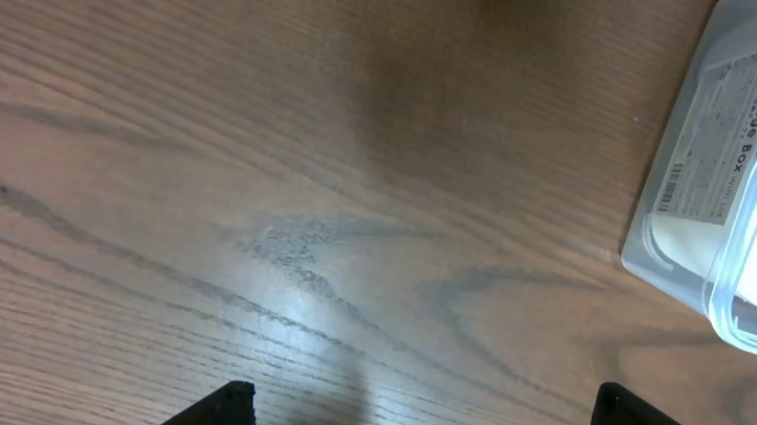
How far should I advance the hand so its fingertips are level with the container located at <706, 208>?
4.7 inches.
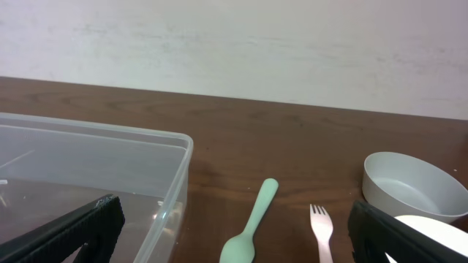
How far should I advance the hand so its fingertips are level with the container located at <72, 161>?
7.5 inches.
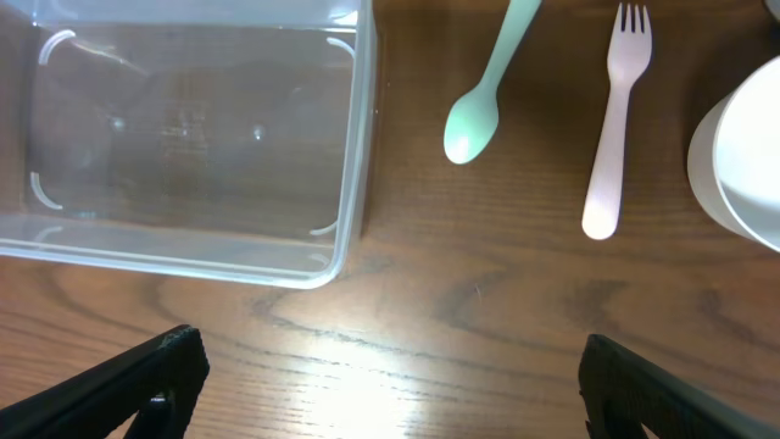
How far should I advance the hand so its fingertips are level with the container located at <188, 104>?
9.6 inches.
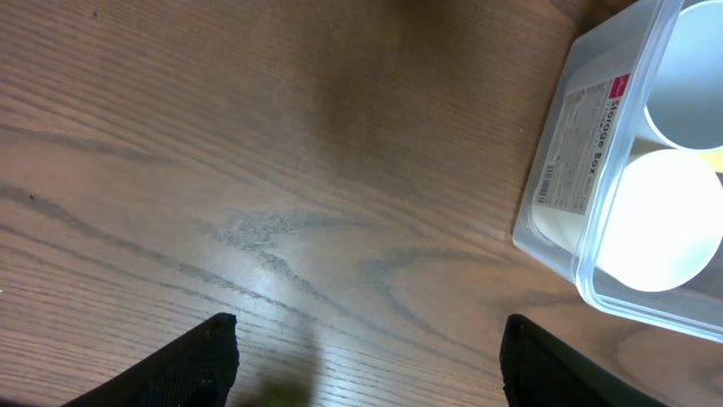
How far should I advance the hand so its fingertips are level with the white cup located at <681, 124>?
5.4 inches.
